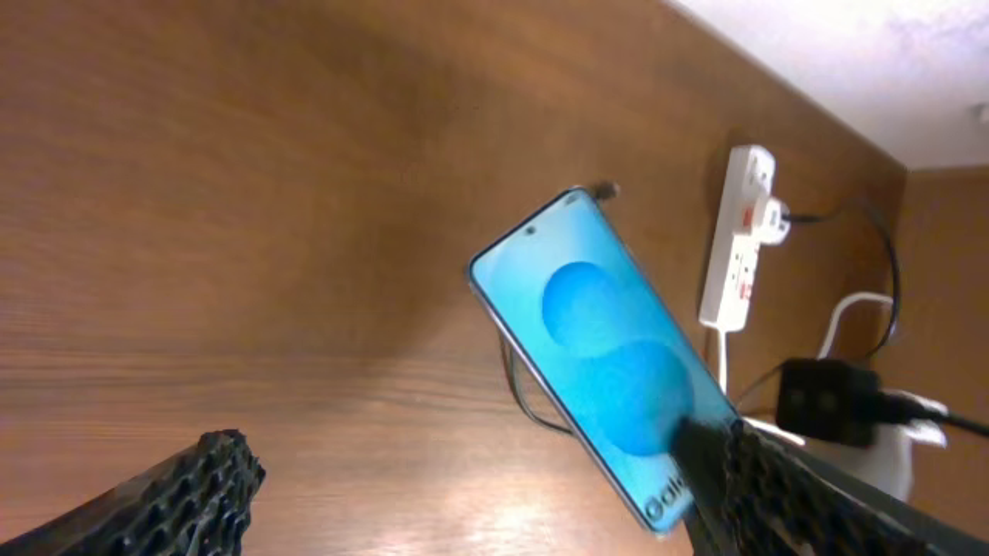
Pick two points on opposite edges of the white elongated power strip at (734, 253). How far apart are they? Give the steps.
Real size ≈ 20.6 cm
Edges: (720, 329), (755, 145)
Size in pixels = sqrt((755 - 720)^2 + (329 - 145)^2) = 187 px
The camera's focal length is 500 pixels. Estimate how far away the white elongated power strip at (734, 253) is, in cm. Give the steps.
Distance = focal length * real size / size in pixels = 500 * 20.6 / 187 = 55.1 cm
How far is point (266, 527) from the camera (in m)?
0.342
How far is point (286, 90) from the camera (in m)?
0.321
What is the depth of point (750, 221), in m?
0.522
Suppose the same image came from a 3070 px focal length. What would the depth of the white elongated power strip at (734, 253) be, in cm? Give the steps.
Distance = focal length * real size / size in pixels = 3070 * 20.6 / 187 = 338.2 cm
